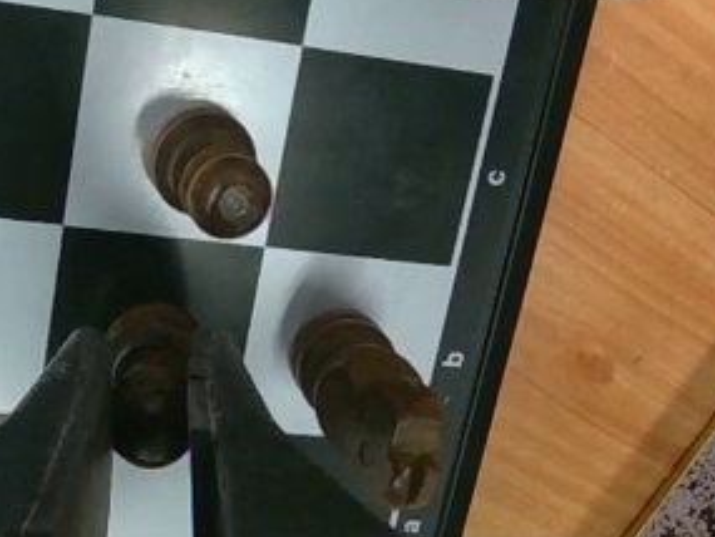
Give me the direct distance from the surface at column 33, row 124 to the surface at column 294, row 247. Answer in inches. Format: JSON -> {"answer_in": 1.8}
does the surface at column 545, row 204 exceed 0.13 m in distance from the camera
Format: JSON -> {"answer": true}
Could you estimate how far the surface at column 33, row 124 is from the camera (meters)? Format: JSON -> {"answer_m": 0.151}
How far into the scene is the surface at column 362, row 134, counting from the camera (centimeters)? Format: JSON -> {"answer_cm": 16.8}
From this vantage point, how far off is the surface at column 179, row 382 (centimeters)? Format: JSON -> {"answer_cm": 14.1}
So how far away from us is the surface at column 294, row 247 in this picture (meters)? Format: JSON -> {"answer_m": 0.170}
